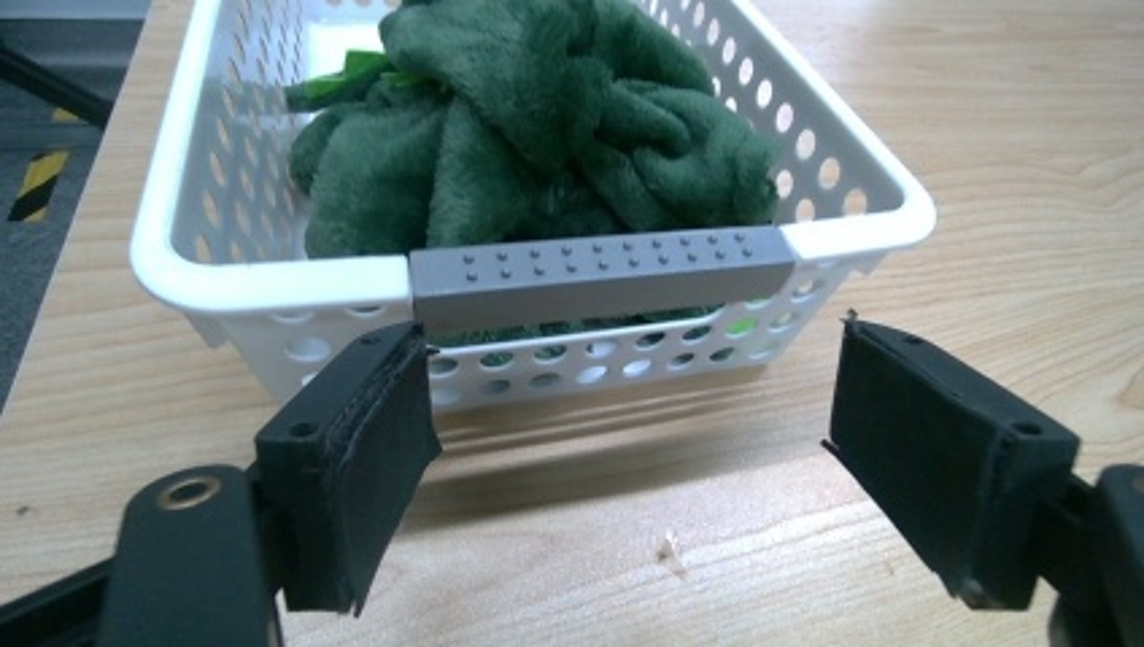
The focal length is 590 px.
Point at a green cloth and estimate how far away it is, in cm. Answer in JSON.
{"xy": [530, 125], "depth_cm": 14.3}
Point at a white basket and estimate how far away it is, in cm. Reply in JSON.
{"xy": [271, 303], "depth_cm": 10.1}
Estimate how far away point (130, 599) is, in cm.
4.9
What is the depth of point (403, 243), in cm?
15.5
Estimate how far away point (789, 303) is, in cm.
16.3
